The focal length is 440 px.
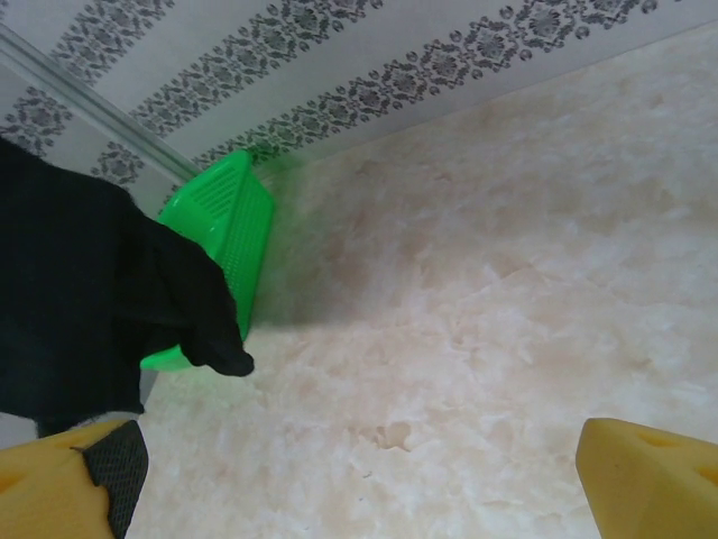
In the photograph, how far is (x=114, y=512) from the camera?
0.276 ft

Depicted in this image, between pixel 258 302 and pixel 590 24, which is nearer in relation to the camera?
pixel 590 24

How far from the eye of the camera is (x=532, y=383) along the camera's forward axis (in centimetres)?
36.3

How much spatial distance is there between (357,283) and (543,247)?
22.7 centimetres

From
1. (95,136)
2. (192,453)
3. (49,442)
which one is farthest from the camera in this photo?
(95,136)

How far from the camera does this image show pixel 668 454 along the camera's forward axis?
0.07m

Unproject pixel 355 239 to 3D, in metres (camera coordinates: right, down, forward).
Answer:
(-0.006, -0.047, 0.599)

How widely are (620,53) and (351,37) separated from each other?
0.990 feet

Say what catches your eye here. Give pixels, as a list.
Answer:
- black t-shirt (80, 292)

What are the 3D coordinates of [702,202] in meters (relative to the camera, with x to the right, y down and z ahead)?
(0.273, -0.057, 0.346)

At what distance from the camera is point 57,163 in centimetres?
72.8

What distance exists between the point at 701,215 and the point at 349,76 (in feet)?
1.43

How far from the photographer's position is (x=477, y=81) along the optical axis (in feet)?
1.79

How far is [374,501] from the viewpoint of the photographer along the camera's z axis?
0.40 m

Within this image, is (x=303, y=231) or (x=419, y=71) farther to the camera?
(x=303, y=231)

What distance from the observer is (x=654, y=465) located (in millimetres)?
71

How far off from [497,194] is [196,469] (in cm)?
51.0

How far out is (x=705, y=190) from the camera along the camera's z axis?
1.146 feet
